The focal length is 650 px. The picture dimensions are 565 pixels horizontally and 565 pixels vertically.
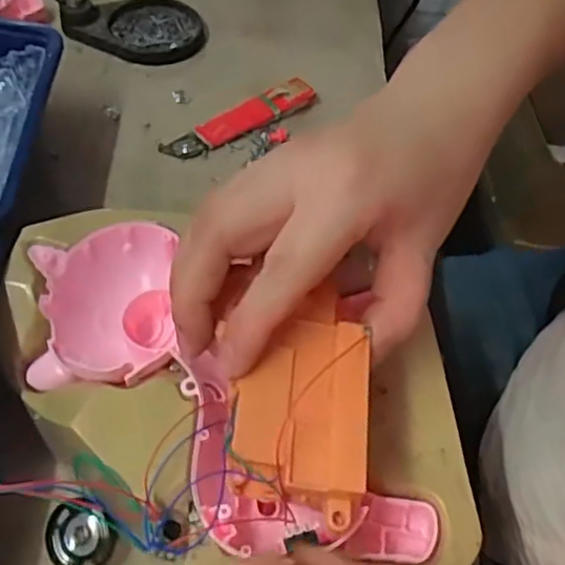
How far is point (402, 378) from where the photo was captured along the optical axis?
268 mm

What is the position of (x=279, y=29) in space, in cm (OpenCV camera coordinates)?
(-0.2, -18.5, 46.9)

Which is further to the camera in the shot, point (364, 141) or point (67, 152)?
point (67, 152)

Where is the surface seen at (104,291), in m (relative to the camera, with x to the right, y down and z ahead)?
(-0.079, 0.004, 0.285)

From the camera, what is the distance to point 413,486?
9.48 inches

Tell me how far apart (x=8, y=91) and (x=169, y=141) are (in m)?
0.093

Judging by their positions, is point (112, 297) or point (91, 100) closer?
point (112, 297)

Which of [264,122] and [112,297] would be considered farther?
[264,122]

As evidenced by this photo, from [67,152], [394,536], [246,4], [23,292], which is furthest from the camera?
[246,4]

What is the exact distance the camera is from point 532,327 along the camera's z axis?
1.323ft

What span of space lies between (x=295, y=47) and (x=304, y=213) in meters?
0.277

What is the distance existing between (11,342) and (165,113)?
195mm

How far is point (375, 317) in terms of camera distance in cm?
22.9

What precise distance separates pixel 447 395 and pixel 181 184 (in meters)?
0.189

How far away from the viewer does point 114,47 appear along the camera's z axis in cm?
43.1

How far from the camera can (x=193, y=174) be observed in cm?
37.1

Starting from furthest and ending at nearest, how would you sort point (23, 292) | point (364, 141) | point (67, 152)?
point (67, 152) > point (23, 292) > point (364, 141)

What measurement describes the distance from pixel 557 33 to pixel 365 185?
0.148 metres

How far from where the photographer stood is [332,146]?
0.215 m

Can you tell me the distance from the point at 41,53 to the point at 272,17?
0.649 feet

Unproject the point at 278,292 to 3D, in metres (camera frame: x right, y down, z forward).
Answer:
(-0.001, 0.003, 0.207)

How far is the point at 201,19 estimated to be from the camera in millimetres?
457

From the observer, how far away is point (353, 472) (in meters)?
0.202
